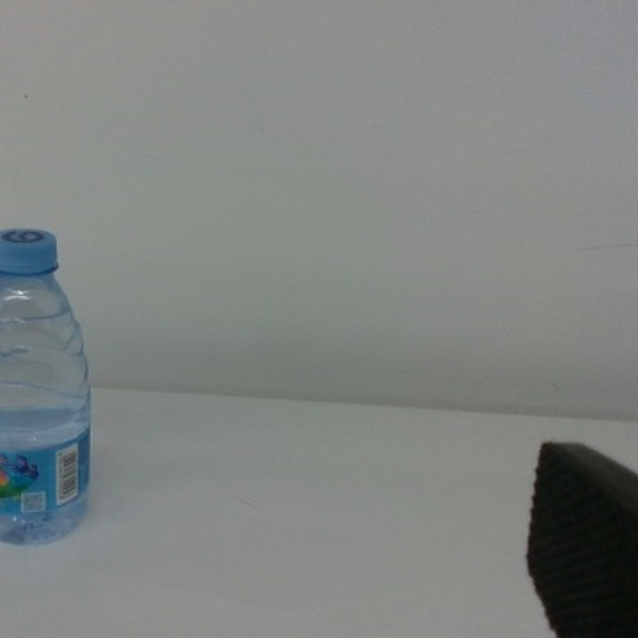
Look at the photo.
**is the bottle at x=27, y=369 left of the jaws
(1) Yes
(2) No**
1

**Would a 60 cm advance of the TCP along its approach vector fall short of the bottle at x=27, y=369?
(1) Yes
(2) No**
2

